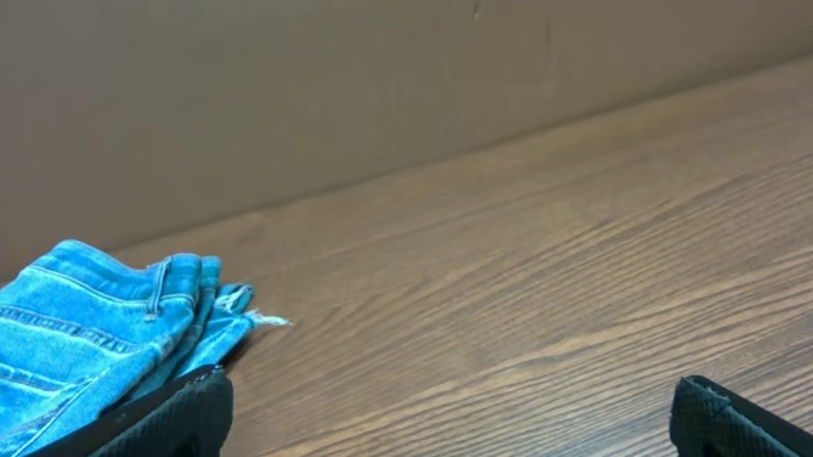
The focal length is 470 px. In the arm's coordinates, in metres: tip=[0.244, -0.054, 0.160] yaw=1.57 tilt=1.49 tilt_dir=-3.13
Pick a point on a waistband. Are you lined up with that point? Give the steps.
Waistband: at (175, 277)
Where the gripper would land if lowered straight down: below the picture
Error right in the picture ≈ -0.230 m
Error up in the picture ≈ 0.218 m
Picture right, in the arm's axes = (cos(yaw), sin(yaw)) = (cos(1.57), sin(1.57)) = (0.001, 1.000)
Picture up, in the arm's axes = (-sin(yaw), cos(yaw)) = (-1.000, 0.001)
Move = error right × picture right + error up × picture up = -0.230 × (0.001, 1.000) + 0.218 × (-1.000, 0.001) = (-0.218, -0.230) m
Target = tip + move = (0.244, -0.054) + (-0.218, -0.230) = (0.026, -0.284) m
Length of the move = √((-0.218)² + (-0.230)²) = 0.317 m
Lined up (within 0.02 m)? 0.317 ≥ 0.02, so no
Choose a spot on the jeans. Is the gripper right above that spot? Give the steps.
Jeans: at (108, 327)
Where the gripper would land if lowered straight down: below the picture
Error right in the picture ≈ -0.282 m
Error up in the picture ≈ 0.194 m
Picture right, in the arm's axes = (cos(yaw), sin(yaw)) = (cos(1.57), sin(1.57)) = (0.001, 1.000)
Picture up, in the arm's axes = (-sin(yaw), cos(yaw)) = (-1.000, 0.001)
Move = error right × picture right + error up × picture up = -0.282 × (0.001, 1.000) + 0.194 × (-1.000, 0.001) = (-0.194, -0.282) m
Target = tip + move = (0.244, -0.054) + (-0.194, -0.282) = (0.050, -0.336) m
Length of the move = √((-0.194)² + (-0.282)²) = 0.342 m
Lined up (within 0.02 m)? 0.342 ≥ 0.02, so no
